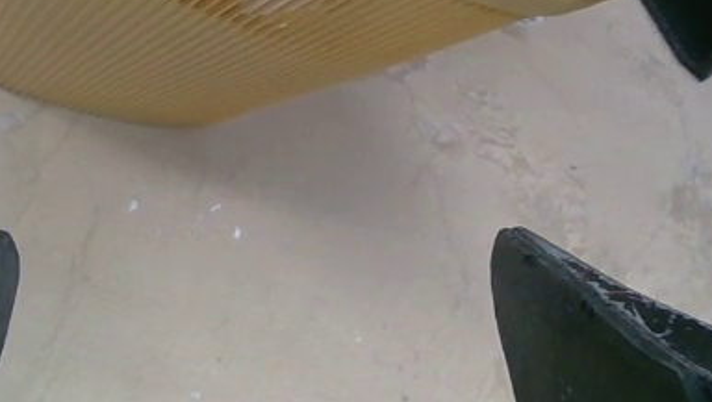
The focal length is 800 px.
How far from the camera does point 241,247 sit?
20.17 inches

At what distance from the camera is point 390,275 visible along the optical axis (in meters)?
0.580

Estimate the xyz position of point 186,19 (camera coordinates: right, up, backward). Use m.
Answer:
(-0.066, 0.070, -0.298)

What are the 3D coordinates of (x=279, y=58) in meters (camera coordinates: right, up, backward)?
(-0.033, 0.061, -0.335)

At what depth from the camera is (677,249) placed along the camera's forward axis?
0.787 m

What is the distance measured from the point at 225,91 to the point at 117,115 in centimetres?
9.3

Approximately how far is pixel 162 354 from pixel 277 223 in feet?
0.373

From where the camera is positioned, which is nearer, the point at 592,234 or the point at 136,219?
the point at 136,219

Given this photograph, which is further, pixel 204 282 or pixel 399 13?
pixel 204 282

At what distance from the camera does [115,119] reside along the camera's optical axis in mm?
473

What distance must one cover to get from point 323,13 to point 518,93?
1.423 feet

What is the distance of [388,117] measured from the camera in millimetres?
600

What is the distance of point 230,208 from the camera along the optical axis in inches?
20.15

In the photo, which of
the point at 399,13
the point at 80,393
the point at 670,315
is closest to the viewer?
the point at 670,315

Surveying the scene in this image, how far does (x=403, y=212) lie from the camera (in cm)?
59.5

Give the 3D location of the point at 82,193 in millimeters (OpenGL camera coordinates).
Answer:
(-160, 4, -455)

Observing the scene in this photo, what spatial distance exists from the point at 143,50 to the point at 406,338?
0.316 m

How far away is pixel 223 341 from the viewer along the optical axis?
0.496m

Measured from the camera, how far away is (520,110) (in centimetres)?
68.8

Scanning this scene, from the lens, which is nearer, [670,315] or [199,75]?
[670,315]

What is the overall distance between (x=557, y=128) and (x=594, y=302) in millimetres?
626

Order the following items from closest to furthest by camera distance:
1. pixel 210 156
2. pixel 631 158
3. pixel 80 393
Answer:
pixel 80 393 < pixel 210 156 < pixel 631 158

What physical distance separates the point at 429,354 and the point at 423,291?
0.044 meters
